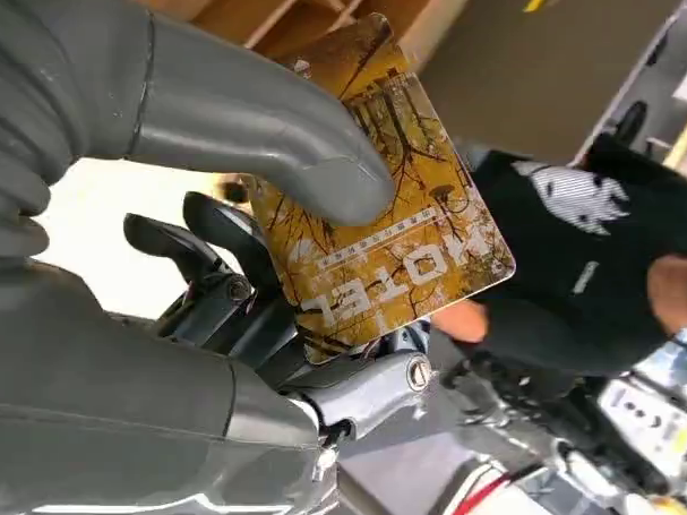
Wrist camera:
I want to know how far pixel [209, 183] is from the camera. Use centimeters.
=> Roughly 42.0 cm from the viewpoint.
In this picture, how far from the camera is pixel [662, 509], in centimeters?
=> 165.8 cm or so.
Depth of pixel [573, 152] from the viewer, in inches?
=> Looks like 13.5 in.
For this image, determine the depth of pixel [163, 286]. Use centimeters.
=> 44.3 cm or so.
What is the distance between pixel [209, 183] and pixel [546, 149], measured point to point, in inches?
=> They're about 10.7 in apart.
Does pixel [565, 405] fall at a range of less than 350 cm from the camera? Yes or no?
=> Yes
